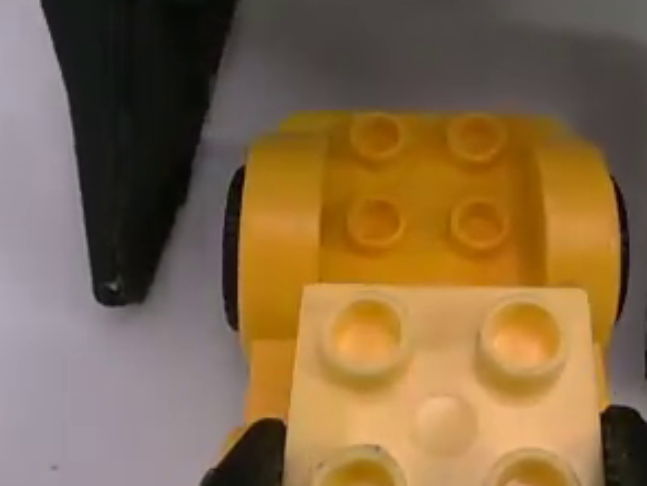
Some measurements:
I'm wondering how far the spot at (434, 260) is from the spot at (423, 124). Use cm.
Approximately 2.3cm.

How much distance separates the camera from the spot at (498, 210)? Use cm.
Approximately 13.0cm.

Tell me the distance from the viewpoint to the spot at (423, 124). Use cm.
Approximately 13.8cm.

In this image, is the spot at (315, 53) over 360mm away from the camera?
No.

